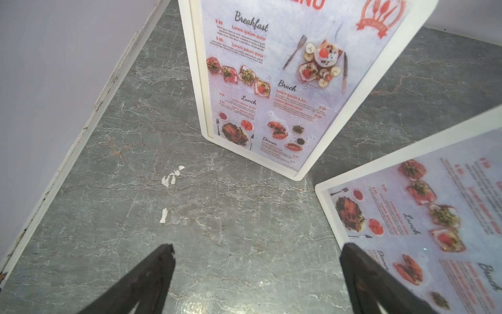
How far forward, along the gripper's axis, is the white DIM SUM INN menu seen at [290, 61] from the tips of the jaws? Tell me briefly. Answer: About 9.7 cm along the axis.
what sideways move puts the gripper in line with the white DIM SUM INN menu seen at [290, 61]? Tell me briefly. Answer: Best guess: 3.0 cm right.
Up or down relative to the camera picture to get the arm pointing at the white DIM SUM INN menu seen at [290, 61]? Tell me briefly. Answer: Looks like up.
